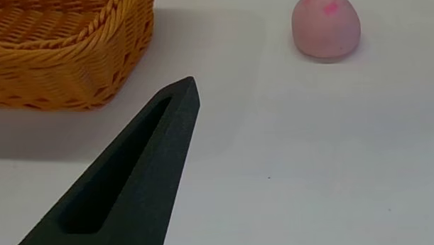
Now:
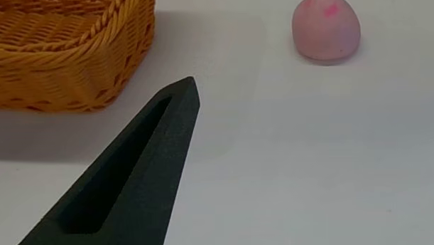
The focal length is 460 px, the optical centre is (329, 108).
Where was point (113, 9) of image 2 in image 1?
[111, 6]
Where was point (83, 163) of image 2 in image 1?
[83, 162]
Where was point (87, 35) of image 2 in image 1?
[85, 32]
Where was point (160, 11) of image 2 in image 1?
[159, 8]
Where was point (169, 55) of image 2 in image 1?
[168, 53]
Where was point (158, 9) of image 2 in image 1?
[157, 6]
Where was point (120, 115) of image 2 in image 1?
[118, 112]
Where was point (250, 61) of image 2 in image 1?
[249, 59]
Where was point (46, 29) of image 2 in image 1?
[44, 26]
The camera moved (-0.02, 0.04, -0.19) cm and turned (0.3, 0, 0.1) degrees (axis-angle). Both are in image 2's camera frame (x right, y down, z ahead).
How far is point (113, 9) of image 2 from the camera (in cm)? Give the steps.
Match in image 1: (111, 6)
Lens distortion: small
Corrected for the turn = (111, 6) rotated by (-0.3, 0, -0.1) degrees = (111, 9)
Disparity in x = 111 - 113 = -2 px, too small to triangulate
Depth: about 32.5 cm
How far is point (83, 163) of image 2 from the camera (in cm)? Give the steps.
Match in image 1: (83, 162)
Lens distortion: small
Corrected for the turn = (83, 162) rotated by (-0.3, 0, -0.1) degrees = (83, 165)
Disparity in y = 165 - 163 = 2 px, too small to triangulate
Depth: about 32.3 cm
